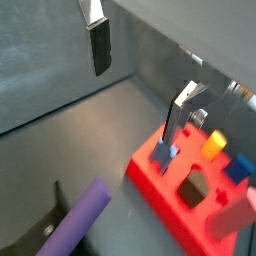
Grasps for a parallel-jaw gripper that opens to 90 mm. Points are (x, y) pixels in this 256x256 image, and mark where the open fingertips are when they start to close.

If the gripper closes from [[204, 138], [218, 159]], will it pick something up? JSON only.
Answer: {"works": true}

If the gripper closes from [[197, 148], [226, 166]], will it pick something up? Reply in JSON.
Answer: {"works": false, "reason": "slips"}

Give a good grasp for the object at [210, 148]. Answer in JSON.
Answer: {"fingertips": [[202, 141], [220, 154]]}

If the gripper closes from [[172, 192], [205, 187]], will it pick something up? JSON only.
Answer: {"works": true}

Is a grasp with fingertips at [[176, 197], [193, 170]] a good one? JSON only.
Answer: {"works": true}

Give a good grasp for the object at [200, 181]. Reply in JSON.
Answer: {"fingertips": [[180, 176], [202, 201]]}

